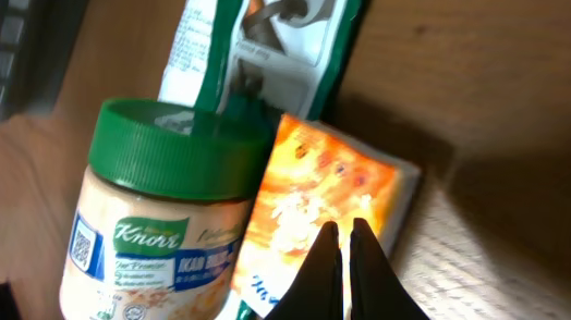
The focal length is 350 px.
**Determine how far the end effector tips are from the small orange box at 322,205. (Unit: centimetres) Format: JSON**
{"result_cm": 2.5}

